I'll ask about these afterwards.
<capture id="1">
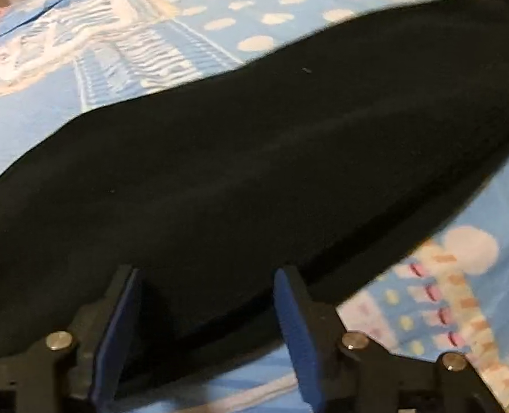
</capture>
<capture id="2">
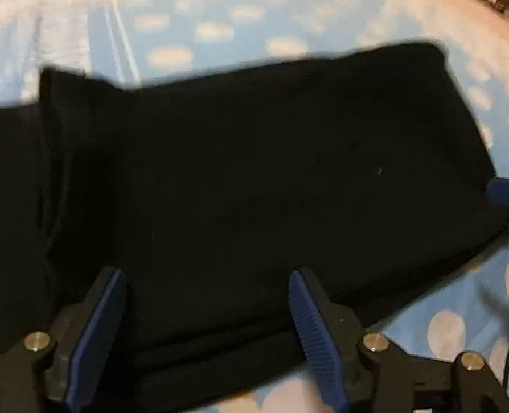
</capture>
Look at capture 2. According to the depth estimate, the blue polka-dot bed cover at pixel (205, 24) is 266mm from the camera.
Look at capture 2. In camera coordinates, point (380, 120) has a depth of 186mm.
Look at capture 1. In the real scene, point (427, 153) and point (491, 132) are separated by 58mm, point to point.
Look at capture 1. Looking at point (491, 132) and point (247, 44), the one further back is point (247, 44).
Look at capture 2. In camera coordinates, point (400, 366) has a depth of 70mm.
